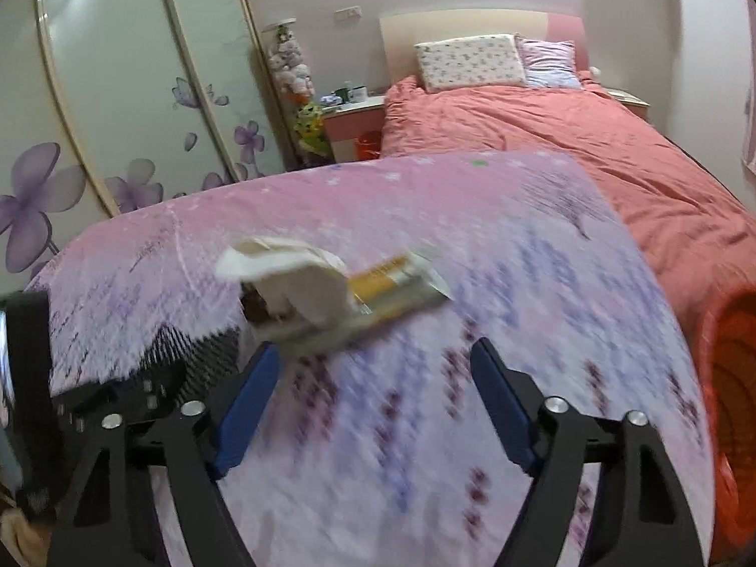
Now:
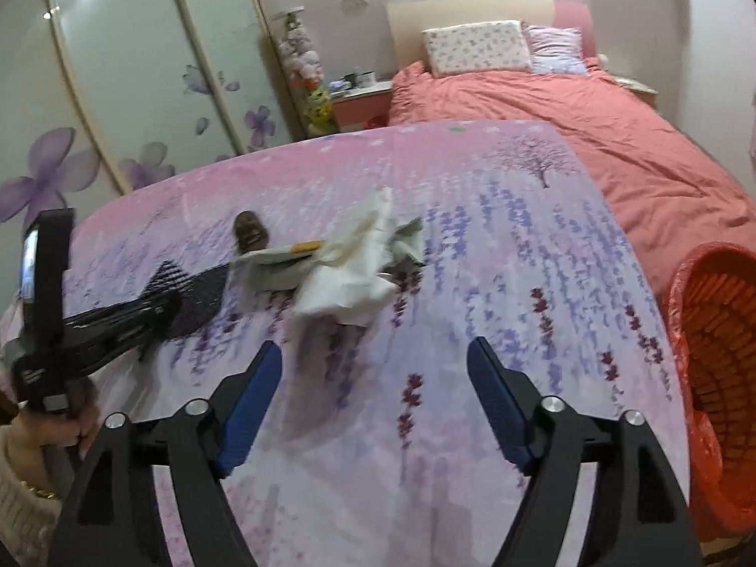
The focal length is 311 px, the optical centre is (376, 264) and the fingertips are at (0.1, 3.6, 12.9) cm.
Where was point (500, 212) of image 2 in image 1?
[544, 271]
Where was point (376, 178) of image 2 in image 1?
[399, 223]
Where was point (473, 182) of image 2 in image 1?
[509, 232]
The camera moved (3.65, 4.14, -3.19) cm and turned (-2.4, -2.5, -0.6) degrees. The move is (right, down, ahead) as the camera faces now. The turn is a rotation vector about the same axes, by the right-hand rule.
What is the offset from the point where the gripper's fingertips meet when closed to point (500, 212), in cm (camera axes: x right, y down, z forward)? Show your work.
Same point in image 1: (544, 271)
Lens distortion: too large to triangulate
Depth ~ 24.5 cm
Right of the camera ~ 10.4 cm
Down from the camera ~ -4.4 cm
From the fingertips = (right, down, depth) - fingertips = (10.4, -4.4, 24.5) - (0.1, 3.6, 12.9) = (10.3, -8.0, 11.6) cm
Between the fingers? no
